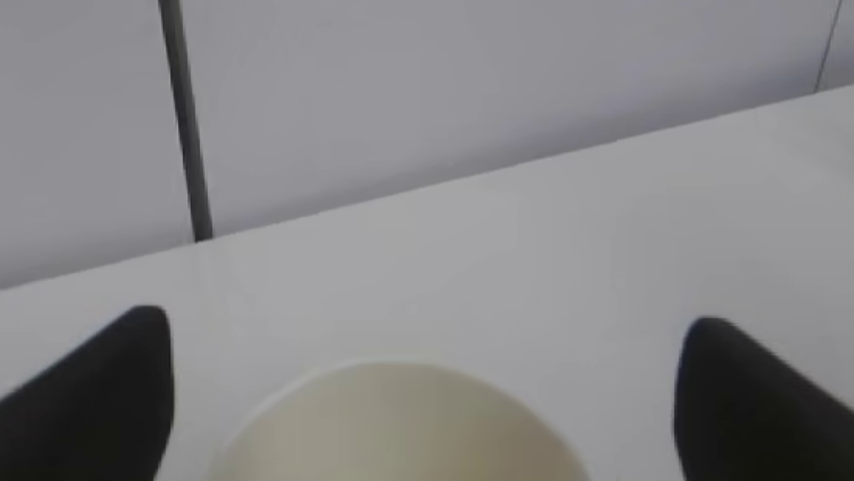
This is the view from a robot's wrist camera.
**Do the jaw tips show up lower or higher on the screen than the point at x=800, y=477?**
higher

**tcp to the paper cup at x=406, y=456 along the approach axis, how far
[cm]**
3 cm

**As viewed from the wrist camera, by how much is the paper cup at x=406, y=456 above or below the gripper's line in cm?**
5 cm down

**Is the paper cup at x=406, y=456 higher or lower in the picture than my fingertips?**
lower

